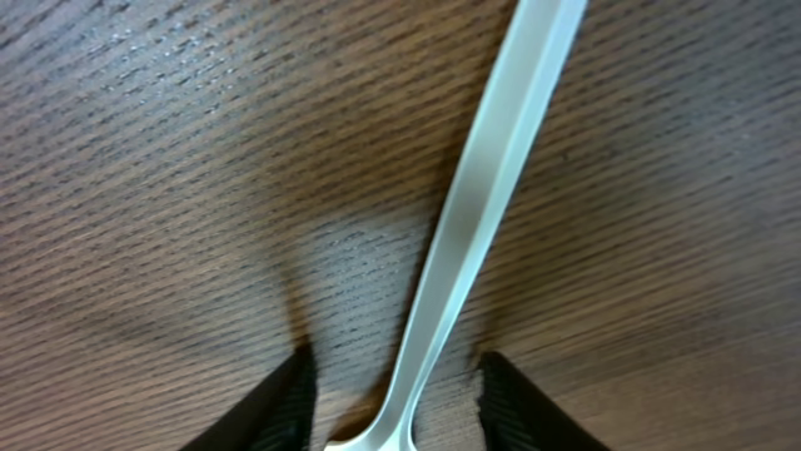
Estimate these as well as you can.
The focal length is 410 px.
**Question:** Lining up with the white spoon — what's the left/right and up/down move for the gripper? Answer in a sentence.
**Answer:** You'd go 2.2 centimeters to the right and 7.3 centimeters up.

